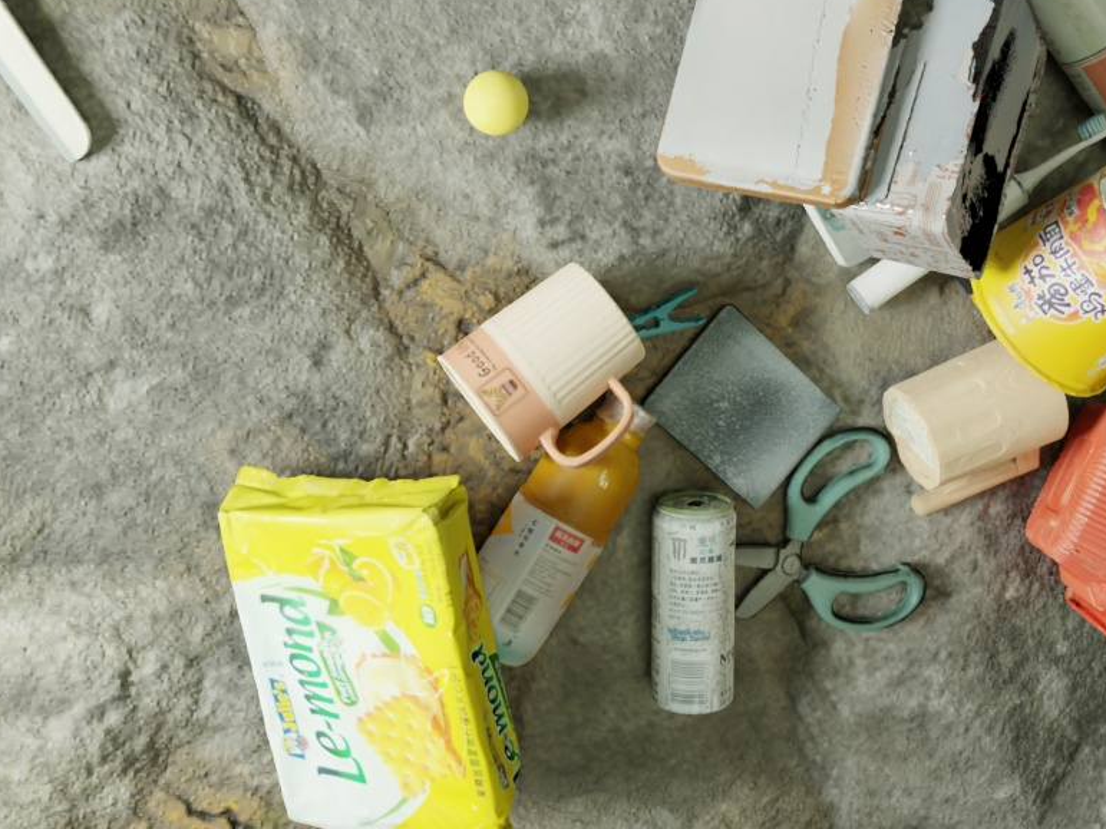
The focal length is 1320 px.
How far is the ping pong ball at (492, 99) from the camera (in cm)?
82.4
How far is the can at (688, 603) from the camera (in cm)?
90.8
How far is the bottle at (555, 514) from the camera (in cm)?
86.4
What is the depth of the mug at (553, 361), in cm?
83.2
